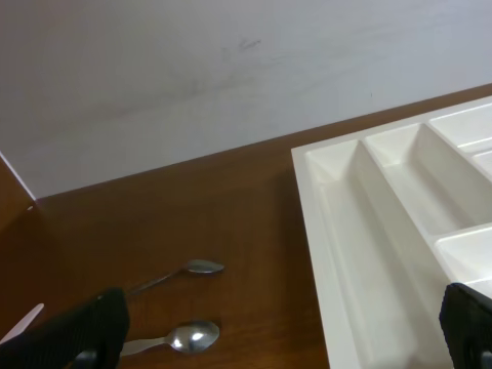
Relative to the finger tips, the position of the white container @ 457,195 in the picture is higher.
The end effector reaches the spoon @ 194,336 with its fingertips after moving 3.1 in to the left, 6.6 in down and 4.9 in forward.
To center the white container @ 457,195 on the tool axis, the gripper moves 7.2 in to the right and 3.7 in down.
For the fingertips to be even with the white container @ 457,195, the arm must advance 9.6 in.
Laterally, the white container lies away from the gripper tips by 7.2 in to the right.
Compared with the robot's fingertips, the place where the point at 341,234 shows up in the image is higher.
